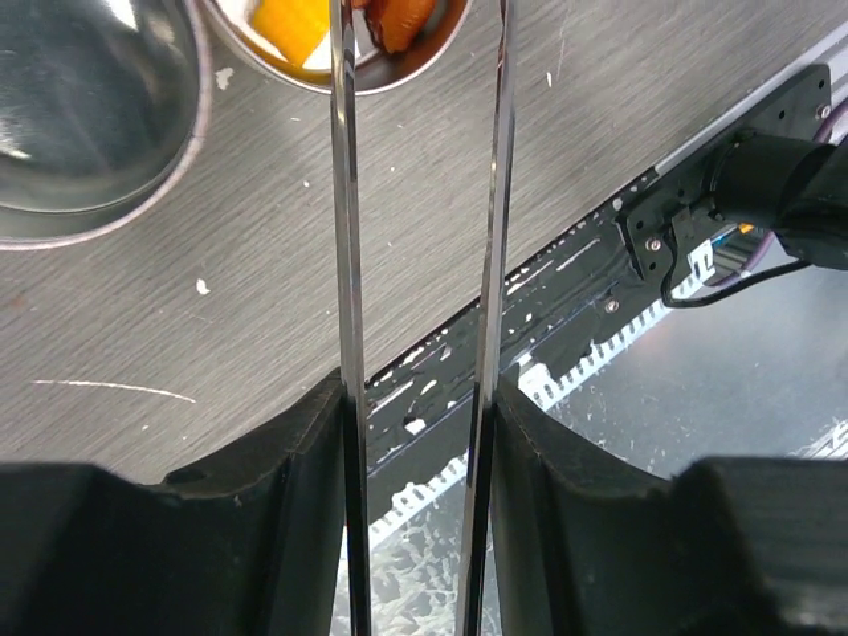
Relative to the gripper, the empty tin located at (80, 93) is on the left.
The fingertips would draw even with the empty tin located at (80, 93) after a forward move of 14 centimeters.
Ignoring sideways offset, the filled tin located at (396, 78) is ahead of the fingertips along the tool axis by 14 centimeters.
The arm's lateral step to align the jaws with the filled tin located at (396, 78) is 1 centimeter left.
